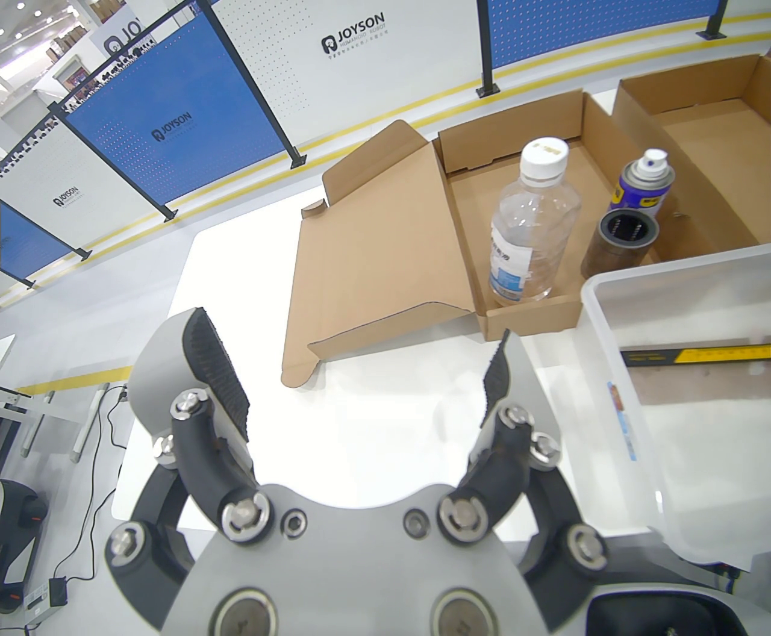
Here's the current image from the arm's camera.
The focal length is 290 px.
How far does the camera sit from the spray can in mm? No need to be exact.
~251 mm.

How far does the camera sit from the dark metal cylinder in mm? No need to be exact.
~259 mm.

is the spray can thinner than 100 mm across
Yes.

